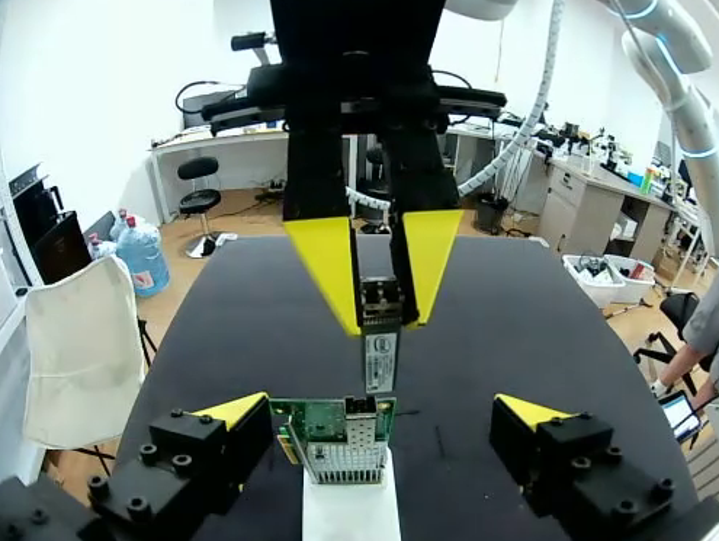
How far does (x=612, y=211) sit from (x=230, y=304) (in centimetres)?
209.3

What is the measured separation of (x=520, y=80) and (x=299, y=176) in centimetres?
315.0

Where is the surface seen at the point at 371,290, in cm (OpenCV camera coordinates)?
(0.5, 0.8, 13.1)

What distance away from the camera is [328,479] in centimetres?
19.8

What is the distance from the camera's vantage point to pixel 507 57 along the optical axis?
2.11m

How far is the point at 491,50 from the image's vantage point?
2.10 metres

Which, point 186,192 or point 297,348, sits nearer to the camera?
point 297,348

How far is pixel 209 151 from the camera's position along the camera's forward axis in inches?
102.22

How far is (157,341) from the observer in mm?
1314

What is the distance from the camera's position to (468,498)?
20.4 cm

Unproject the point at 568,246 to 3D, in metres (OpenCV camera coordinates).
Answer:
(1.304, -0.169, 1.590)

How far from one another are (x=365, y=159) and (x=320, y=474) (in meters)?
2.24

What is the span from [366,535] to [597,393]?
0.32 metres

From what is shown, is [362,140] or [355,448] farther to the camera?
[362,140]

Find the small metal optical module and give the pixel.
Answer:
(381, 357)

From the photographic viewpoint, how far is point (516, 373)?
1.049 ft

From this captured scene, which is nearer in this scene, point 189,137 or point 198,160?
point 198,160

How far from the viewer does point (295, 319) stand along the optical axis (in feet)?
1.31
